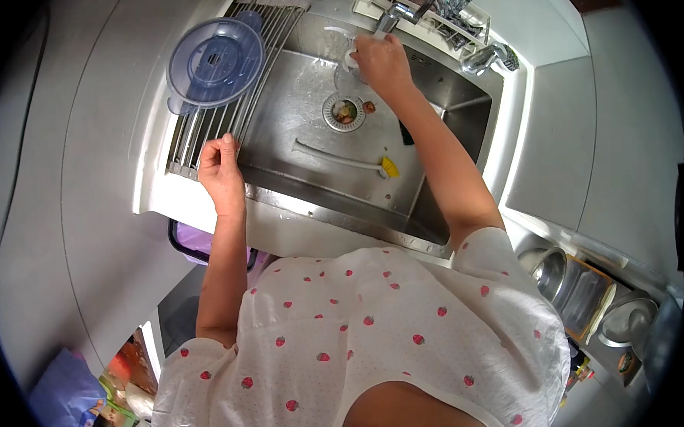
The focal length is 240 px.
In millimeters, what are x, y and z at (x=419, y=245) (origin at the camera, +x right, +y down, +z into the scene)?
(154, 63, 449)

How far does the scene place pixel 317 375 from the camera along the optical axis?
0.499 ft

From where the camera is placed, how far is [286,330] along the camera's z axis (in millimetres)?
197

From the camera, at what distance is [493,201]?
0.26 meters

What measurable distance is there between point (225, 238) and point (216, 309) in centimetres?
10.1

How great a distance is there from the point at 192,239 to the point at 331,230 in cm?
40.4

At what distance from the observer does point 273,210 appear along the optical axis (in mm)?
404

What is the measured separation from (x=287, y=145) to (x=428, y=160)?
0.40m

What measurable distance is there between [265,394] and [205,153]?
28.6 centimetres

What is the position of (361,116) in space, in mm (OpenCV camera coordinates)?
(53, -258, 582)

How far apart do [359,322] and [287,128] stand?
51.5 centimetres

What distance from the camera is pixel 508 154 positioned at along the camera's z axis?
1.293 ft

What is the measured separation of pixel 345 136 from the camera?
595 millimetres

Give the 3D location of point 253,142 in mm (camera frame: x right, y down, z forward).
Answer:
(-233, -189, 570)

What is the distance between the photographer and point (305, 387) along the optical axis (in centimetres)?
14.2

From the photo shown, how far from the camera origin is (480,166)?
0.42 meters

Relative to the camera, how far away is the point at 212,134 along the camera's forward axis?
0.35 meters
